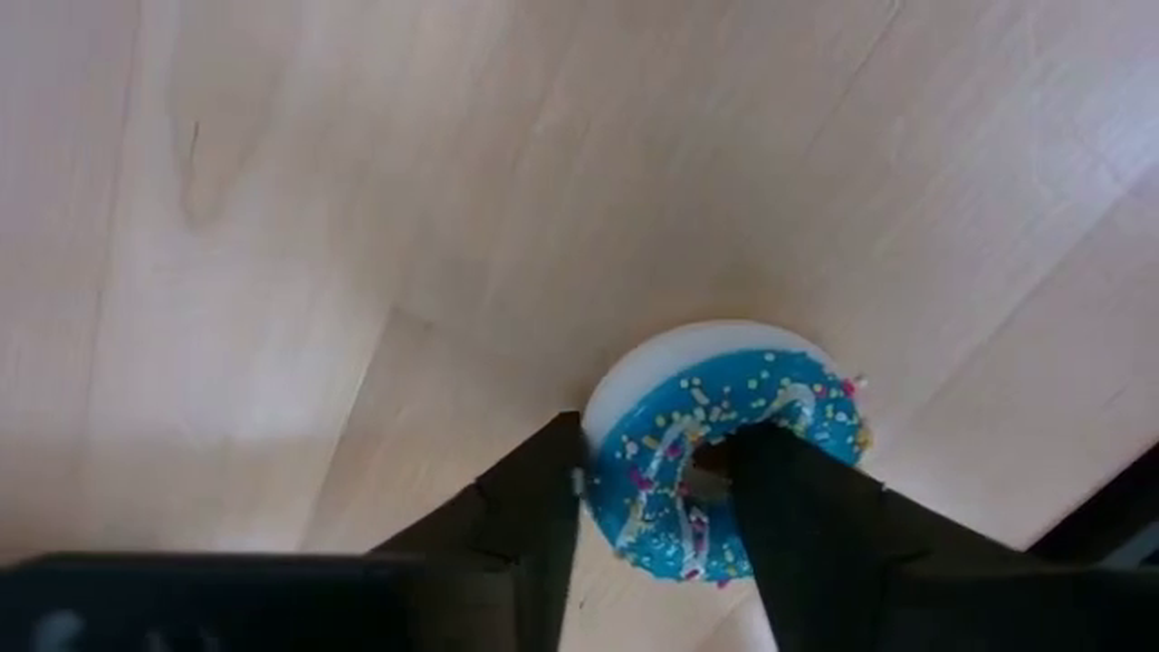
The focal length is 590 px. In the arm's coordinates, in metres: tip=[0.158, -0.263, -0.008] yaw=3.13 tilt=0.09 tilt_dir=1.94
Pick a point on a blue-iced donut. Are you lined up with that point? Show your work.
Blue-iced donut: at (727, 473)
Where the gripper would land: (638, 434)
Error right in the picture ≈ 0.013 m
Error up in the picture ≈ 0.001 m
Picture right, in the arm's axes = (cos(yaw), sin(yaw)) = (cos(3.13), sin(3.13)) = (-1.000, 0.012)
Picture up, in the arm's axes = (-sin(yaw), cos(yaw)) = (-0.012, -1.000)
Move = error right × picture right + error up × picture up = 0.013 × (-1.000, 0.012) + 0.001 × (-0.012, -1.000) = (-0.013, -0.001) m
Goal = tip + move = (0.158, -0.263) + (-0.013, -0.001) = (0.145, -0.264) m
Length of the move = √((-0.013)² + (-0.001)²) = 0.013 m
Lined up (within 0.02 m)? 0.013 < 0.02, so yes
